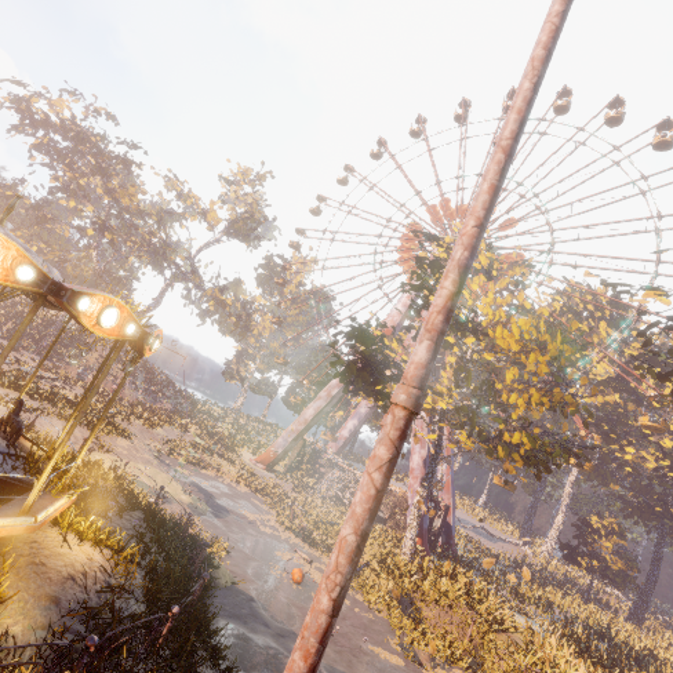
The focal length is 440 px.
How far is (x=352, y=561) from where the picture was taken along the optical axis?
273cm

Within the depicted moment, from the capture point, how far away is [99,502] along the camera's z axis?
1179 centimetres

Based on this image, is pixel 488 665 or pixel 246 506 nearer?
pixel 488 665

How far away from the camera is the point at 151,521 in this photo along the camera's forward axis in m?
12.9

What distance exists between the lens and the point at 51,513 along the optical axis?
26.2 ft

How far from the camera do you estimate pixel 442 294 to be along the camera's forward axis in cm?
312

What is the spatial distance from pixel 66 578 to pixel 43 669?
6.64 feet

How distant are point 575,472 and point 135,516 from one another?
6830 cm

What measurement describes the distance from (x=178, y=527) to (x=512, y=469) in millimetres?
15400

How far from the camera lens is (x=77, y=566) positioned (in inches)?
306

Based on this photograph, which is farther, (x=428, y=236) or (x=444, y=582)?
(x=428, y=236)

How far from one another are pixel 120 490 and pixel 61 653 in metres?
6.75

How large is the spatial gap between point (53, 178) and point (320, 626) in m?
56.7

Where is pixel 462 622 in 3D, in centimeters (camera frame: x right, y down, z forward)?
(497, 1134, 1899)

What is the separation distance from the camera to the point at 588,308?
6198 centimetres

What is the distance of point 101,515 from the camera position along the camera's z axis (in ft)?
38.6

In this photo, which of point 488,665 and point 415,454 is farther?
point 415,454

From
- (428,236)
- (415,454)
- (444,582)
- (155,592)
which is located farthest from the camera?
(415,454)

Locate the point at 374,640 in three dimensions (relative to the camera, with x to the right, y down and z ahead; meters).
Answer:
(1.17, 9.81, 15.32)

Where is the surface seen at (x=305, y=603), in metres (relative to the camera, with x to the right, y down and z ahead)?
(-1.10, 8.81, 15.45)

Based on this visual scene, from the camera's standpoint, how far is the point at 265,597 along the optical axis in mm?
14235

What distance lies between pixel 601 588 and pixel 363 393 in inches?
2078

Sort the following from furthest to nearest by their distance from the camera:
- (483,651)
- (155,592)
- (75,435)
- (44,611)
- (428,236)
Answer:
(428,236), (75,435), (483,651), (155,592), (44,611)
